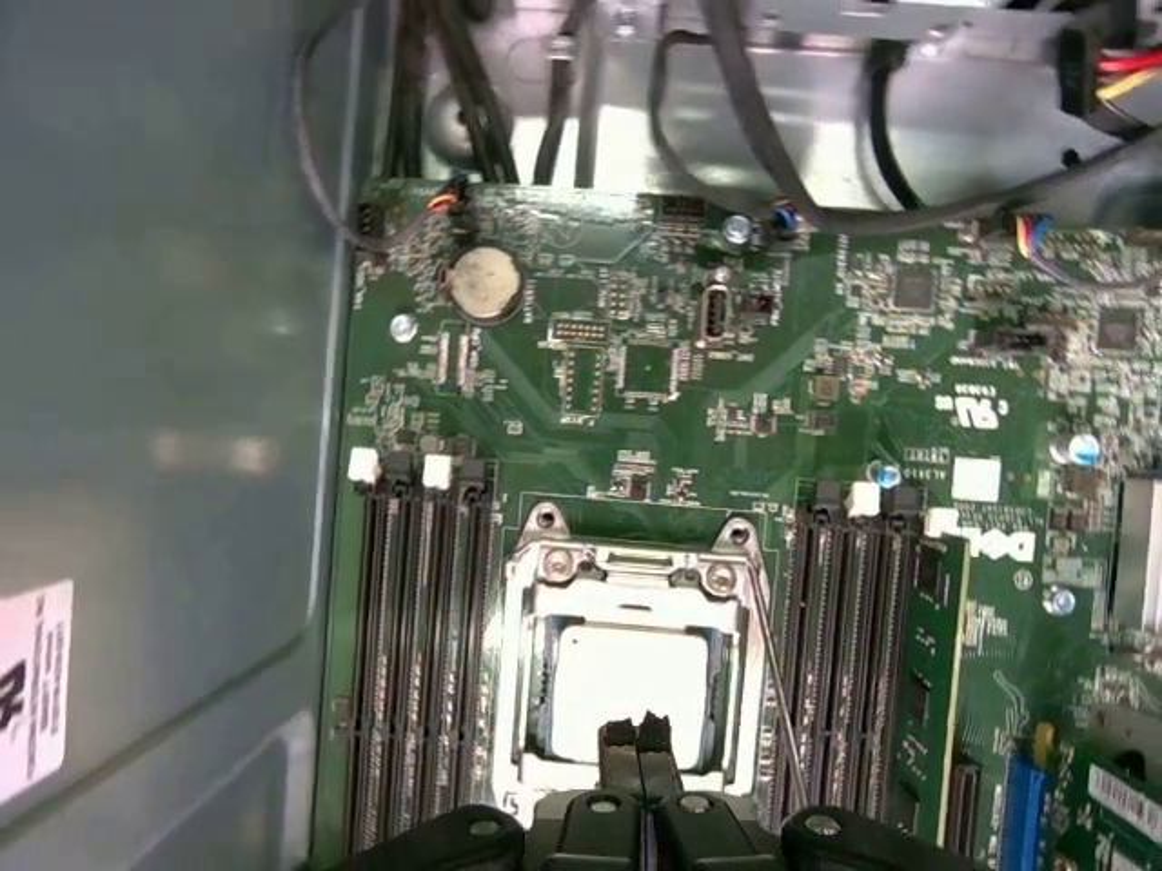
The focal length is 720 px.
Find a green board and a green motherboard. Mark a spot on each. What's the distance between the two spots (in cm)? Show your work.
Green board: at (865, 352), depth ≈ 20.6 cm
Green motherboard: at (643, 371), depth ≈ 20.8 cm
Offset in the image plane ≈ 6.4 cm
Depth offset = 20.8 - 20.6 = 0.2 cm
Straight-line distance = sqrt(offset in the image plane^2 + depth offset^2) = sqrt(6.4^2 + 0.2^2) = 6.4 cm
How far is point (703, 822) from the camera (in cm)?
10.7
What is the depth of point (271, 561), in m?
0.180
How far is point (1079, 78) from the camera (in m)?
0.169
